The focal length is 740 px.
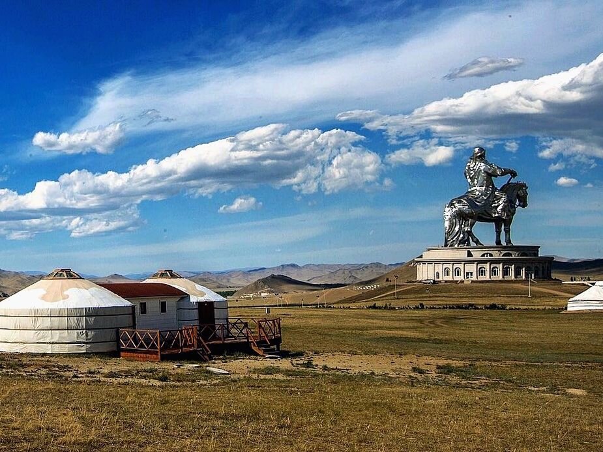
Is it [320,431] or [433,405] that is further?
[433,405]

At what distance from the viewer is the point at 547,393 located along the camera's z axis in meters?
23.8

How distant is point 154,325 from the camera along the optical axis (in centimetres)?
3428

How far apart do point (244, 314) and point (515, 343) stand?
3587 centimetres

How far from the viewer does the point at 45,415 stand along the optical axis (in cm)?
1571

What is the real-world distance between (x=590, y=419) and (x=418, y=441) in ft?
18.7

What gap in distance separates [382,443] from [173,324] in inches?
850

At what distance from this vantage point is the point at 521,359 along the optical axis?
3434 centimetres

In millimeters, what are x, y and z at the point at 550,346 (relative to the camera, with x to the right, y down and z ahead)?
(13840, 6721, 40938)

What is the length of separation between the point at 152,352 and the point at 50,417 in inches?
543

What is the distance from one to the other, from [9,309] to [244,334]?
34.1 ft

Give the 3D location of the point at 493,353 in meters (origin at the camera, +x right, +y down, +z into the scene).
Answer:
(9.57, 6.40, 36.78)

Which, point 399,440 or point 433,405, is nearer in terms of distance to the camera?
point 399,440

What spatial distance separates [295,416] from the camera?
57.6 feet

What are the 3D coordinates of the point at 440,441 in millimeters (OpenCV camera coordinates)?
(2951, 4593, 15656)

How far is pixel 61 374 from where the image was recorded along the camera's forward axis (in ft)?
79.1

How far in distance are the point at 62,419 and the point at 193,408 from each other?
350 centimetres

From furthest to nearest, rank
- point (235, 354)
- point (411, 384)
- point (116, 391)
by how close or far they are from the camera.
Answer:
point (235, 354)
point (411, 384)
point (116, 391)

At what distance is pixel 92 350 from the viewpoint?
3095 centimetres

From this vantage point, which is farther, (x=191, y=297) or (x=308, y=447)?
(x=191, y=297)

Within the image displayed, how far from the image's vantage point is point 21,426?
1452 cm

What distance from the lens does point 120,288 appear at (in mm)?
34031

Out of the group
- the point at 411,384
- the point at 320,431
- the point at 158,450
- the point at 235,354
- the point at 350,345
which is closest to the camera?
the point at 158,450
